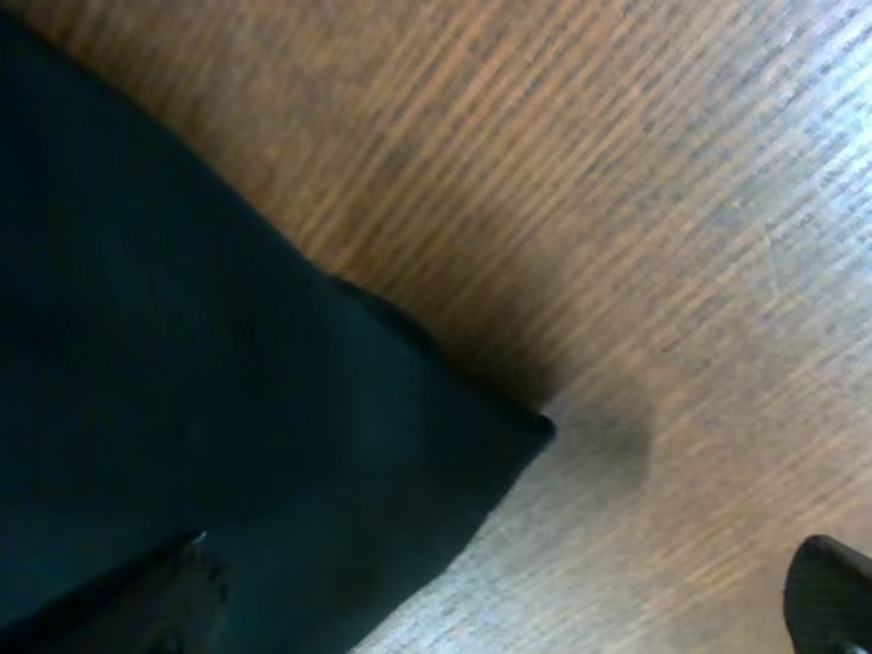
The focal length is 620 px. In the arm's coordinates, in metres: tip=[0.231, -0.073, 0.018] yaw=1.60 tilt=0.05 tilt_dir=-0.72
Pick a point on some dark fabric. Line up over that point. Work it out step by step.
Dark fabric: pixel (162, 389)
Where the gripper would land: (509, 455)
Gap right in the picture: about -0.068 m
Gap up in the picture: about 0.012 m
Picture right, in the arm's axes = (cos(yaw), sin(yaw)) = (cos(1.60), sin(1.60)) = (-0.029, 1.000)
Picture up, in the arm's axes = (-sin(yaw), cos(yaw)) = (-1.000, -0.029)
Move = gap right * picture right + gap up * picture up = -0.068 * (-0.029, 1.000) + 0.012 * (-1.000, -0.029) = (-0.010, -0.068) m
Target = tip + move = (0.231, -0.073) + (-0.010, -0.068) = (0.221, -0.141) m
Distance to move = sqrt((-0.010)^2 + (-0.068)^2) = 0.069 m
Already lined up (within 0.02 m)? 0.069 >= 0.02, so no
